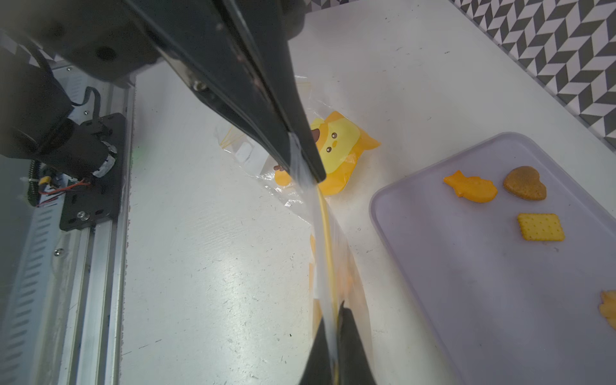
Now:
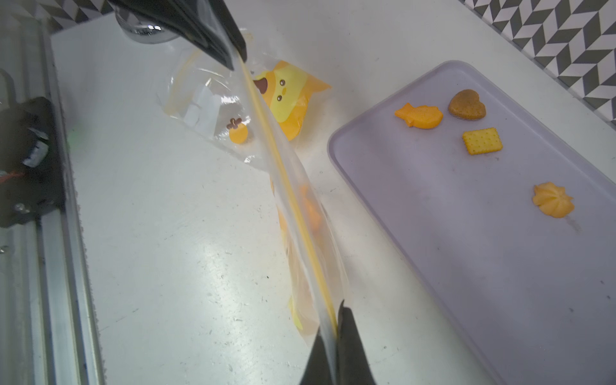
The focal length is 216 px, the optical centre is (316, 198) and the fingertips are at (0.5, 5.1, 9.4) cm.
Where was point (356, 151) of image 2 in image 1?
[398, 214]
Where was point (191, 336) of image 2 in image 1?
[205, 384]
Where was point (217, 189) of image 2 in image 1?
[254, 228]
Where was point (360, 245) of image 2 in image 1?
[392, 321]
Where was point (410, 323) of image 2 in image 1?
out of view
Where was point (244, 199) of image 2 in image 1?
[279, 244]
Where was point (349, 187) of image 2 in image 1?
[387, 252]
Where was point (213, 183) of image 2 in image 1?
[252, 221]
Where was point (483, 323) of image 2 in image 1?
out of view
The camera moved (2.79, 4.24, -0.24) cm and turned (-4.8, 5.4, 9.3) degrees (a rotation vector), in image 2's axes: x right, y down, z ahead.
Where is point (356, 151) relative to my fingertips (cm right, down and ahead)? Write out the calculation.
Match in image 1: (398, 214)
Lens distortion: small, but non-square pixels can throw off triangulation
Estimated depth ≈ 31.6 cm
Right of the camera ≈ 5.8 cm
Down from the camera ≈ -6.3 cm
From the fingertips = (right, down, depth) − fingertips = (5.8, -6.3, 31.6) − (0.5, 5.1, 9.4) = (5.3, -11.4, 22.2) cm
If I closed now, would that point be between the fingertips? no
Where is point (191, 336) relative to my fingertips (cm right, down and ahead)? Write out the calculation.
Match in image 1: (205, 384)
Lens distortion: small
Corrected for the turn = (205, 384) rotated by (4.8, -5.4, -9.3) degrees = (217, 378)
Parallax in y = 378 − 336 = 42 px
Pixels from centre = 378 − 198 = 180 px
Depth = (focal length × move down − pixels from centre × move ahead) ÷ parallax = (216 × 4.24 − 180 × (-0.24)) ÷ 42 = (915.84 − (-43.2)) ÷ 42 = 959.04 ÷ 42 = 22.8 cm
Right of the camera ≈ -13.3 cm
Down from the camera ≈ 13.6 cm
From the fingertips = (right, down, depth) − fingertips = (-13.3, 13.6, 22.8) − (0.5, 5.1, 9.4) = (-13.8, 8.5, 13.4) cm
If I closed now, would that point be between the fingertips? no
